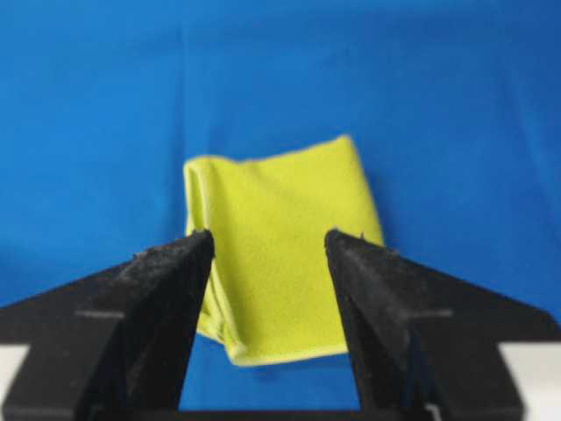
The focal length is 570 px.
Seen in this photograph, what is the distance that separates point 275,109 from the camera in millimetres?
470

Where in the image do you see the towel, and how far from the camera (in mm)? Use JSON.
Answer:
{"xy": [280, 242], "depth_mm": 387}

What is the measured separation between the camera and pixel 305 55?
497 mm

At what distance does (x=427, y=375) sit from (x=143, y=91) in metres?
0.439

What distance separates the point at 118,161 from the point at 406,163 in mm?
224

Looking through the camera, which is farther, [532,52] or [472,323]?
[532,52]

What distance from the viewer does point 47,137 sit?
46.0 cm

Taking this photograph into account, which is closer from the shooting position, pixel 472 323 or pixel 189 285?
pixel 472 323

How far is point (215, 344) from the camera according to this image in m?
0.375

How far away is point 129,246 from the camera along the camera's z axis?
1.347 ft

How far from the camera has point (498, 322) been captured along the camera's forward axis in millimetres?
86

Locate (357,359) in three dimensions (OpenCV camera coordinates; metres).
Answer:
(0.018, 0.031, 0.126)

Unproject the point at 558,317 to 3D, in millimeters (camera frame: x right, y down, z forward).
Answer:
(188, 66, 380)

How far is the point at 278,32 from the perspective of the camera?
511 millimetres

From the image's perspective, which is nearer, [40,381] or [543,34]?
[40,381]

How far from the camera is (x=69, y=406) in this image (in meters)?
0.077

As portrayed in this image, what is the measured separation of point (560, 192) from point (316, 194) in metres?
0.187

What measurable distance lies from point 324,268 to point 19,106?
0.293m
